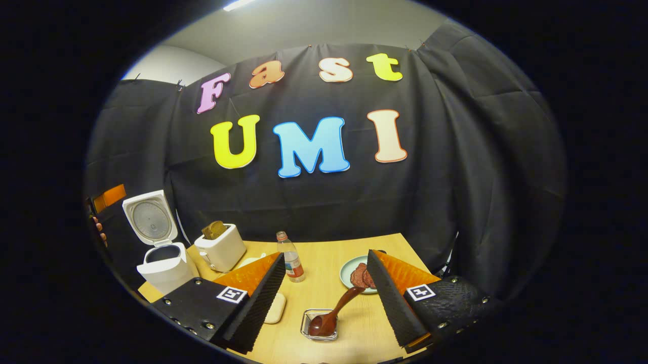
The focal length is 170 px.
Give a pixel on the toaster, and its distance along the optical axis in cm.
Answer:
(221, 246), 47.7 cm

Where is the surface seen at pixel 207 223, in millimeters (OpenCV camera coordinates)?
(-750, 275, 808)

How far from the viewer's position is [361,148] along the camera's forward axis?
74.8cm

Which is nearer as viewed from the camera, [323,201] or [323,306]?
[323,306]

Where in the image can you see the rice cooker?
(161, 263)

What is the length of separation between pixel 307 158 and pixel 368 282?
63.6 cm

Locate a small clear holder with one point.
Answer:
[306,325]

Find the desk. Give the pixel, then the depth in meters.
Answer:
[324,263], 0.545 meters

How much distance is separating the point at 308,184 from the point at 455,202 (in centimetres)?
77.5

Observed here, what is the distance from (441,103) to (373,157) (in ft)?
1.883

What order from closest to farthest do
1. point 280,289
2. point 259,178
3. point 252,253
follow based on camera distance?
point 280,289
point 252,253
point 259,178

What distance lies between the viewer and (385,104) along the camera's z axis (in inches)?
27.99

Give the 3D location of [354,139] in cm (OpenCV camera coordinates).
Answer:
(13.7, -24.5, 74.4)

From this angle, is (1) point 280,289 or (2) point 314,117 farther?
(2) point 314,117

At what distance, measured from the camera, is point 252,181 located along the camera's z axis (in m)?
0.783

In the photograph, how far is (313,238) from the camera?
825mm

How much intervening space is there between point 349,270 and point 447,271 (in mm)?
664

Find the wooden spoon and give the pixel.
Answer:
(331, 317)

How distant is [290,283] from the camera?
0.441 meters

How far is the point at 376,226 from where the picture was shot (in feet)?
2.610

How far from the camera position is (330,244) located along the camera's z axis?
2.211 ft

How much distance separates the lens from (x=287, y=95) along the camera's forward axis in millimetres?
717
